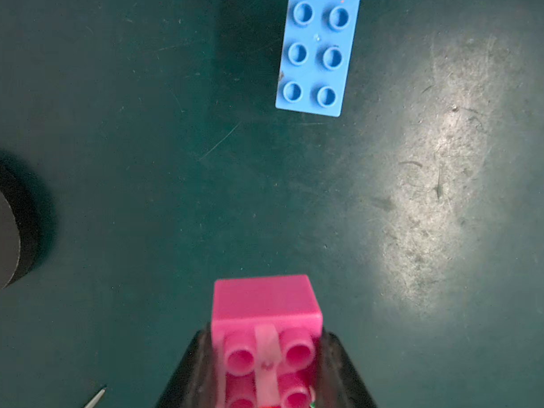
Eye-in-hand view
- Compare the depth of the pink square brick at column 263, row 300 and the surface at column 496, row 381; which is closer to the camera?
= pink square brick at column 263, row 300
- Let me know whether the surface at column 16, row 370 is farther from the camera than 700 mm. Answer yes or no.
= no
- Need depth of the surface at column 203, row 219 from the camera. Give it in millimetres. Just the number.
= 240
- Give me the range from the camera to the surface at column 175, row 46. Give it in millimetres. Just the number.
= 205
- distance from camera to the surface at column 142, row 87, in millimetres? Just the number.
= 215
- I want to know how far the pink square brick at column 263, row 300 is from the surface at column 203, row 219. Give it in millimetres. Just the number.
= 164
